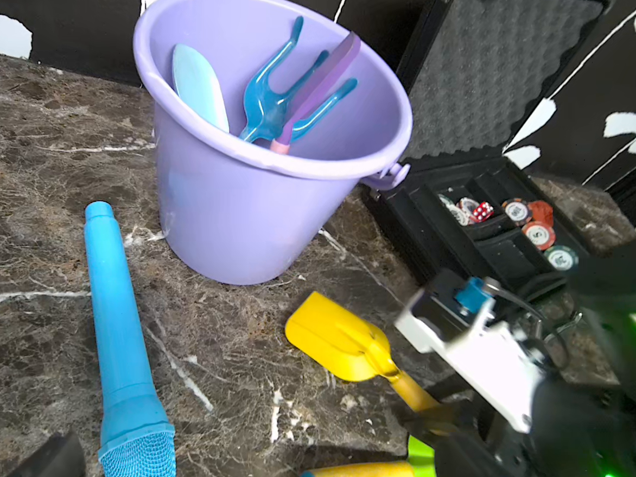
(1) Give me the range from the camera to the blue mic at column 123, row 334.
Solution: 25.0cm
(2) Okay, how far behind pixel column 632, row 411 does pixel column 621, row 160 sit?
Solution: 57.3cm
(3) Which is at a greater distance from the camera, the purple bucket at column 223, row 211 or pixel column 125, row 198?
Solution: pixel column 125, row 198
(4) How much distance separates the camera from pixel column 127, row 305?
Solution: 26.5cm
(5) Between pixel column 299, row 125 and pixel column 457, row 159, which is further from where the shot was taken?
Solution: pixel column 457, row 159
(6) Quick sanity check: pixel column 22, row 248 more than 20cm out from the camera?
Solution: yes
(7) how far between pixel column 125, row 198 and the purple bucket at column 223, row 211
Solution: 16.8cm
